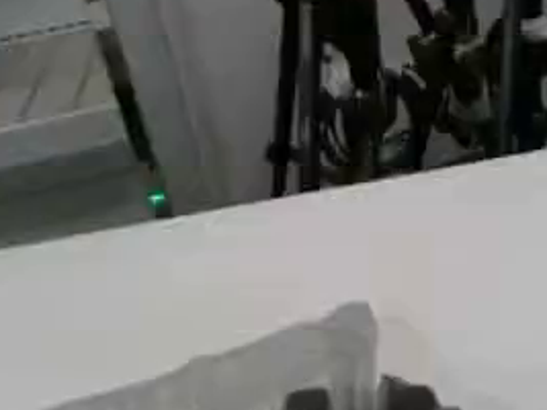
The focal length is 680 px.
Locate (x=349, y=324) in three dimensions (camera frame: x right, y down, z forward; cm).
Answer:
(2.6, 4.1, 23.0)

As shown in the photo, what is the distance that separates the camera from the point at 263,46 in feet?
3.84

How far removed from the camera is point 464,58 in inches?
32.31

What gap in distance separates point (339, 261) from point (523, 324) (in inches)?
3.05

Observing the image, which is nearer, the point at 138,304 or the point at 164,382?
the point at 164,382

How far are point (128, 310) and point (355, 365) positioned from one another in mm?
98

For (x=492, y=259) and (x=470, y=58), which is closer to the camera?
(x=492, y=259)

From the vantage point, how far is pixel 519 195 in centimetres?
28.4

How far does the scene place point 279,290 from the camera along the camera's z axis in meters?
0.26

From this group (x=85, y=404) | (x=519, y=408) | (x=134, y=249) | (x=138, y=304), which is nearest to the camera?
(x=519, y=408)

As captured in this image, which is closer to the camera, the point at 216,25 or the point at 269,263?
the point at 269,263

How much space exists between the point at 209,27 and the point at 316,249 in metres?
0.94

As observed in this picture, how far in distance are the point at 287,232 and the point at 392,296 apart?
0.06m

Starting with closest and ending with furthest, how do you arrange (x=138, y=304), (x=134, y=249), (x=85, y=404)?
(x=85, y=404)
(x=138, y=304)
(x=134, y=249)

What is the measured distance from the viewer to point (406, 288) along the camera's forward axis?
246 millimetres

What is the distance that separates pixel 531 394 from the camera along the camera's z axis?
0.637 feet

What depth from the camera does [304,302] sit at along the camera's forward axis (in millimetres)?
250

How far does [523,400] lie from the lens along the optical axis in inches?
7.58

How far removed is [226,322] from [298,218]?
0.07 metres

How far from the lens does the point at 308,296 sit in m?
0.25

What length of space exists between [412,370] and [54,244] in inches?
7.08

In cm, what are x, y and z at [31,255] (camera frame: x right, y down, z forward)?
(-10.7, 2.3, 31.3)

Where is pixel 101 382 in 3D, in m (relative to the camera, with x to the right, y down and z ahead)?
(-0.059, 0.061, 0.236)
